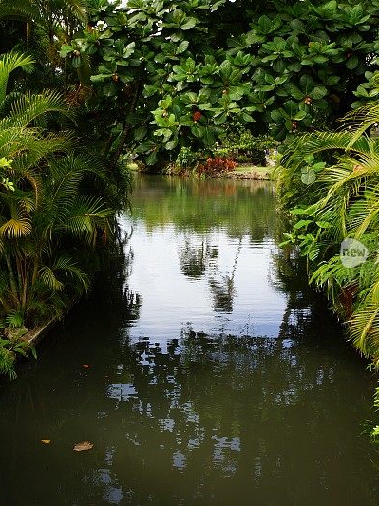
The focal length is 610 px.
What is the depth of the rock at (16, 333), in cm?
766.0
